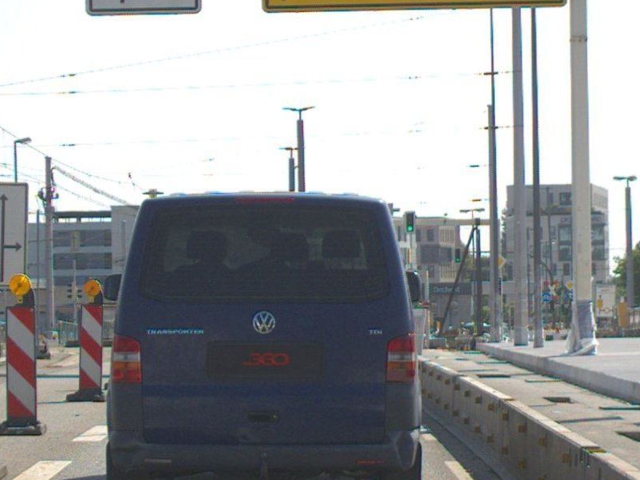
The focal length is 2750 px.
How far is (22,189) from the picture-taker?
2075 inches

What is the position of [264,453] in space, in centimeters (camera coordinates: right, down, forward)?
(-31, 119, 1535)

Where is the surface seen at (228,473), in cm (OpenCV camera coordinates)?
(-51, 129, 1534)

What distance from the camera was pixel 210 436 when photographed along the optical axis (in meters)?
15.4

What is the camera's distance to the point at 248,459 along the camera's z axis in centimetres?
1529

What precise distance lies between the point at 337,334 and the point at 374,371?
0.29 meters

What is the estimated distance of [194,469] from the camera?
15303mm

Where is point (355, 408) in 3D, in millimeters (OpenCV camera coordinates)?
(198, 937, 15384)

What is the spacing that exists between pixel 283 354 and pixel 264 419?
0.37 meters

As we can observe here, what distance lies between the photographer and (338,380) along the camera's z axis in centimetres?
1539

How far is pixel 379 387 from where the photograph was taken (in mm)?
15424

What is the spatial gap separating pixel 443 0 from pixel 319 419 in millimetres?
37816

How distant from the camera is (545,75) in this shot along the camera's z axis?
7381 centimetres

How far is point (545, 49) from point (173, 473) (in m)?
59.3

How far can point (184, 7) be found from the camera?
52823mm

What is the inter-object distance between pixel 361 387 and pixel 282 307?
24.7 inches

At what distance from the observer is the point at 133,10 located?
52.9 m

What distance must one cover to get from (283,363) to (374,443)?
680mm
